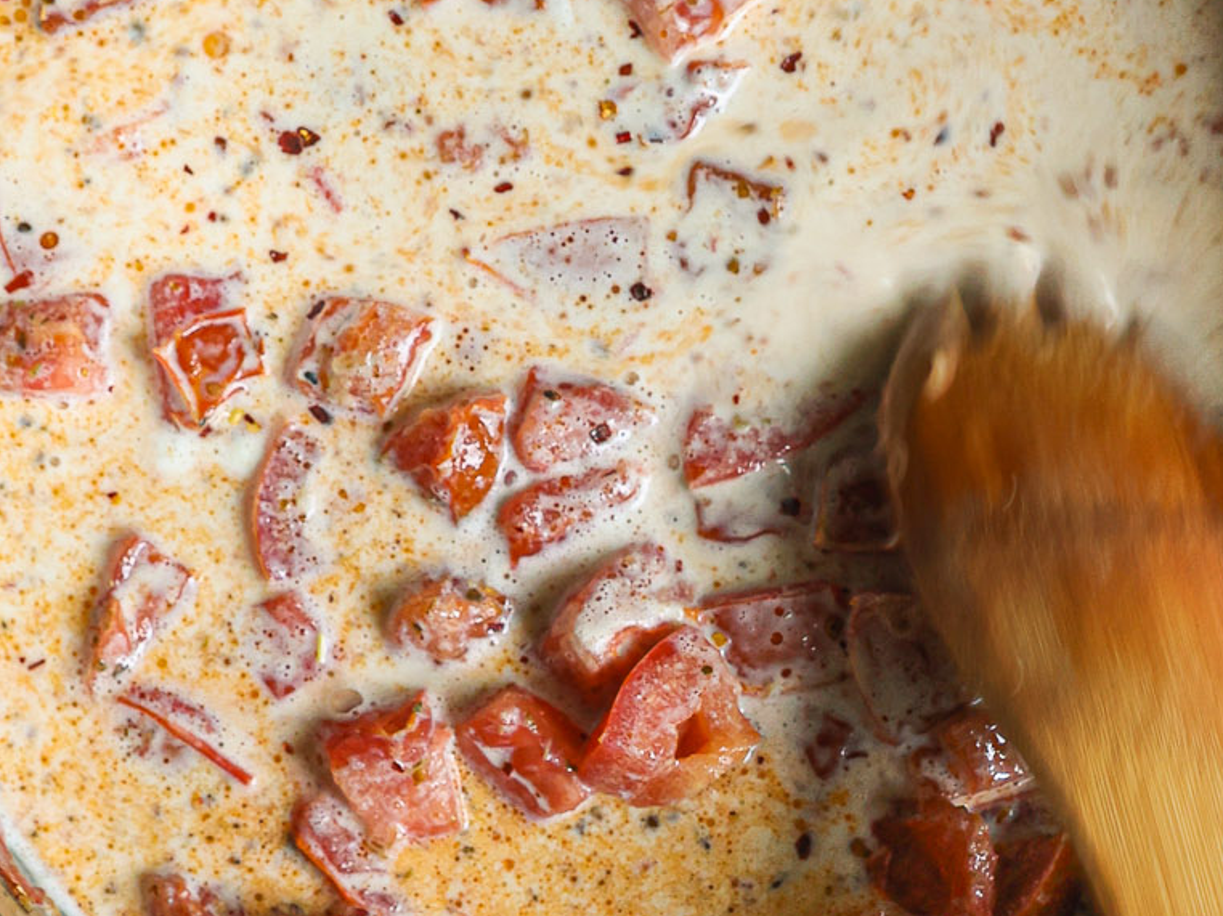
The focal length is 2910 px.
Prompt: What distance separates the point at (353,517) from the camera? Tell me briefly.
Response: The point at (353,517) sits about 19.7 in away.

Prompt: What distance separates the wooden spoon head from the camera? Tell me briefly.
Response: The wooden spoon head sits about 18.3 in away.

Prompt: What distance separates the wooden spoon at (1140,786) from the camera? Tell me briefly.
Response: The wooden spoon at (1140,786) sits about 17.7 in away.

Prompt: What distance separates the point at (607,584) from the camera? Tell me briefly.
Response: The point at (607,584) sits about 19.7 in away.

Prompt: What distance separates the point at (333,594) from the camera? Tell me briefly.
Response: The point at (333,594) sits about 19.8 in away.

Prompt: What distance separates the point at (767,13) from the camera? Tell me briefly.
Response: The point at (767,13) sits about 19.6 in away.

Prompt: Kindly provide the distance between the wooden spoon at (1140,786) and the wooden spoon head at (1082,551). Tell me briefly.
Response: Just about 1.6 in.

